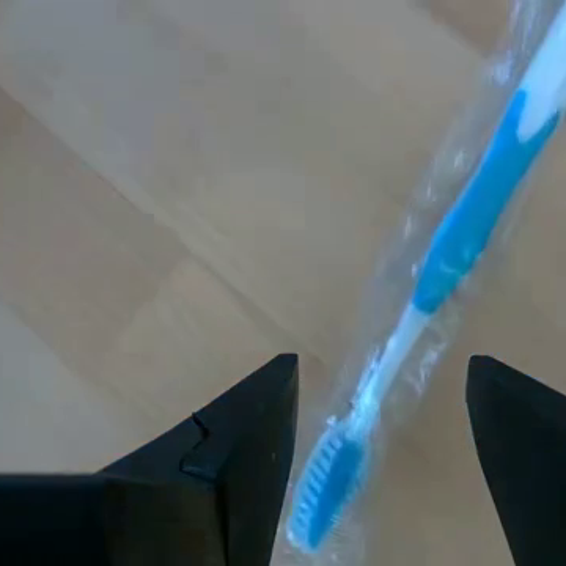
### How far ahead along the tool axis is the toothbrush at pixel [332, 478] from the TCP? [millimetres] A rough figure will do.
5

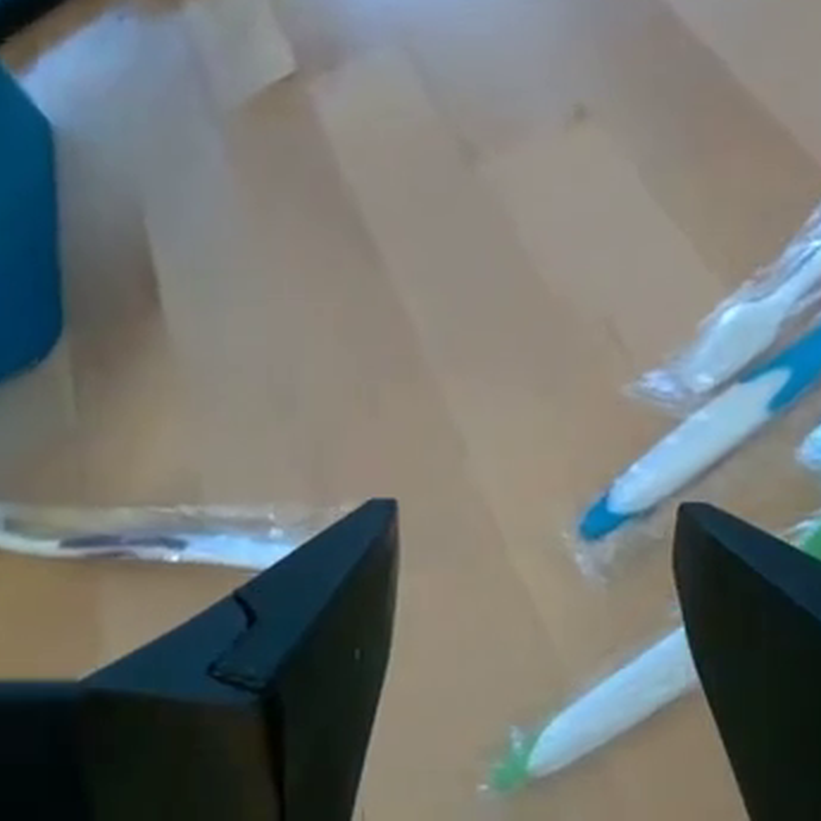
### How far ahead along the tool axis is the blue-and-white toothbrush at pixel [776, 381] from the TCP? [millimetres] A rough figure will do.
106

